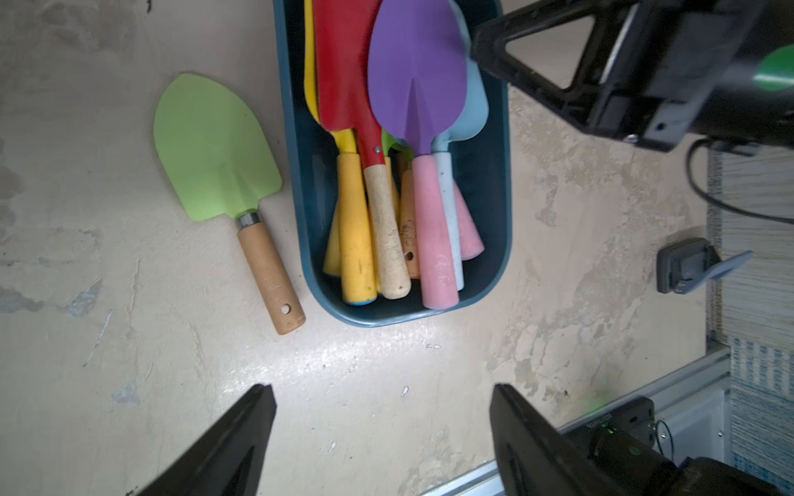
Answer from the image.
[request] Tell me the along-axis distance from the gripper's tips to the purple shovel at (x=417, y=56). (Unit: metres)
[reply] 0.155
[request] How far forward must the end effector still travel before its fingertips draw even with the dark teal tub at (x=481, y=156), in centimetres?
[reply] 18.2
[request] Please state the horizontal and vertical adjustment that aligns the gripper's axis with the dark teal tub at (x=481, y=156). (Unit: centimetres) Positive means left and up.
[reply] [-8.4, 4.1]
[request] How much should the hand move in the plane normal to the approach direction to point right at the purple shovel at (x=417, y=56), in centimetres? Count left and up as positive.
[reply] [-2.3, 10.8]
